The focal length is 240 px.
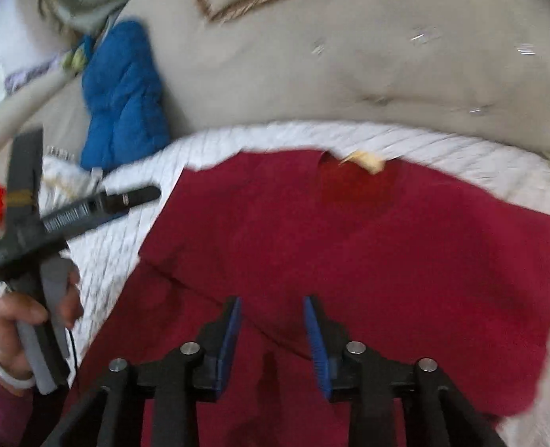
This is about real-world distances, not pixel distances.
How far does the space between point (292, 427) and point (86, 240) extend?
1.591ft

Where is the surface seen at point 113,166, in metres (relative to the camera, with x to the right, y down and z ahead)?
(-0.515, -0.190, 0.639)

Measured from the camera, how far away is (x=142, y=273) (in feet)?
0.683

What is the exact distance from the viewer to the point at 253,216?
0.234m

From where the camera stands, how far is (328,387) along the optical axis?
0.064 m

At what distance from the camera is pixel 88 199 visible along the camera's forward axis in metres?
0.125

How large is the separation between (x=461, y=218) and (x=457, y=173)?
0.076 meters

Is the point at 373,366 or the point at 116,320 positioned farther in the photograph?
the point at 116,320

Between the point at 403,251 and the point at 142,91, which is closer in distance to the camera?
the point at 403,251

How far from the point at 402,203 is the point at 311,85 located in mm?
262

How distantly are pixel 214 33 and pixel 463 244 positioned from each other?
523 mm

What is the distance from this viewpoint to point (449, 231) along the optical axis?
156 mm

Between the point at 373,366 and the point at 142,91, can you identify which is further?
the point at 142,91

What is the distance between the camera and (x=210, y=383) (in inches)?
2.47

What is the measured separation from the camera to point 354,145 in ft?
0.948

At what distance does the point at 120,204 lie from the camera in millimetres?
150

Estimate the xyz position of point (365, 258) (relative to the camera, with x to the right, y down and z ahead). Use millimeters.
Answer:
(67, 25, 169)

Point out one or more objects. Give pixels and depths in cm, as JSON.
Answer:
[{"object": "bedspread", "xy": [124, 223], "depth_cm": 35.3}, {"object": "blue jacket", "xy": [123, 92], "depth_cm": 48.4}, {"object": "shirt", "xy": [412, 251], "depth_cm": 15.9}]
